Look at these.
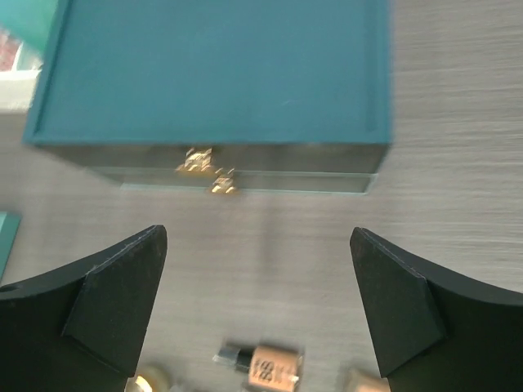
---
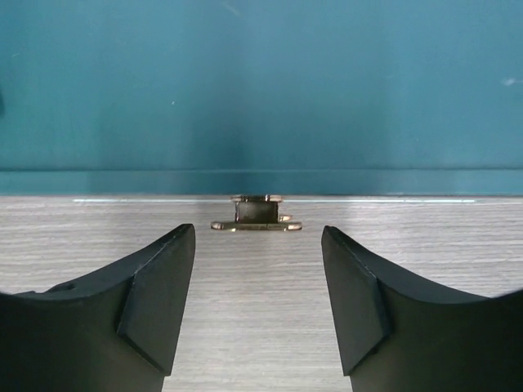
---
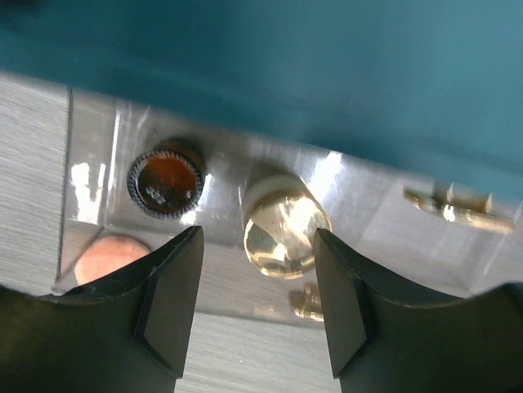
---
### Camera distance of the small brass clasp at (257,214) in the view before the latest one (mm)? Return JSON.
{"value_mm": 125}

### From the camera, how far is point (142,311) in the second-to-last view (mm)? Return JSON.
{"value_mm": 89}

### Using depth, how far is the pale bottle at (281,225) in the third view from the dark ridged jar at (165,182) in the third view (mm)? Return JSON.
{"value_mm": 74}

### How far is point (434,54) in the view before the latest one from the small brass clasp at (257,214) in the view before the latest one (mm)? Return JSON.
{"value_mm": 81}

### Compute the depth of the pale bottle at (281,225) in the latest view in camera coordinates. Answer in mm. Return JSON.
{"value_mm": 180}

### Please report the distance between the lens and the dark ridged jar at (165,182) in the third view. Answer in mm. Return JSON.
{"value_mm": 191}

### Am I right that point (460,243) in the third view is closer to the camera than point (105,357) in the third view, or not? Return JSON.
{"value": false}

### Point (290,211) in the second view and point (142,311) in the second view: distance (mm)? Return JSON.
{"value_mm": 183}

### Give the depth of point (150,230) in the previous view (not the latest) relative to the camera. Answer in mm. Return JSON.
{"value_mm": 267}

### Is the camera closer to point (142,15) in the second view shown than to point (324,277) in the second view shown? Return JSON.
{"value": true}

